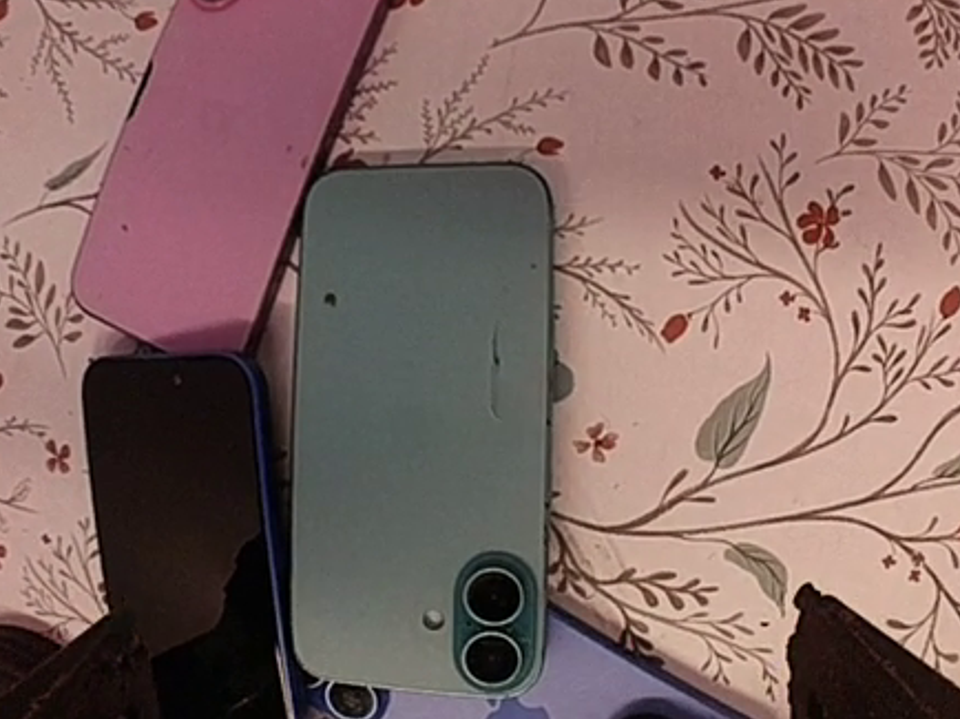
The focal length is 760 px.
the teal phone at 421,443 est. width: 6.8 cm
